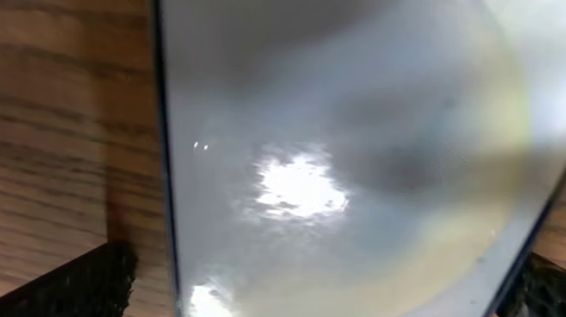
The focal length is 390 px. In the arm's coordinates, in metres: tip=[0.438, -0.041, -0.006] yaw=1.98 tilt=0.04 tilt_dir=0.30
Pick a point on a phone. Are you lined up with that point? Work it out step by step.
Phone: pixel (398, 50)
Going straight down, the gripper lands at: (315, 265)
Error right in the picture ≈ 0.013 m
Error up in the picture ≈ 0.057 m
Picture right, in the arm's axes = (cos(yaw), sin(yaw)) = (cos(1.98), sin(1.98)) = (-0.398, 0.917)
Picture up, in the arm's axes = (-sin(yaw), cos(yaw)) = (-0.917, -0.398)
Move = error right × picture right + error up × picture up = 0.013 × (-0.398, 0.917) + 0.057 × (-0.917, -0.398) = (-0.057, -0.011) m
Target = tip + move = (0.438, -0.041) + (-0.057, -0.011) = (0.381, -0.052) m
Distance to move = √((-0.057)² + (-0.011)²) = 0.058 m
Lined up (within 0.02 m)? 0.058 ≥ 0.02, so no
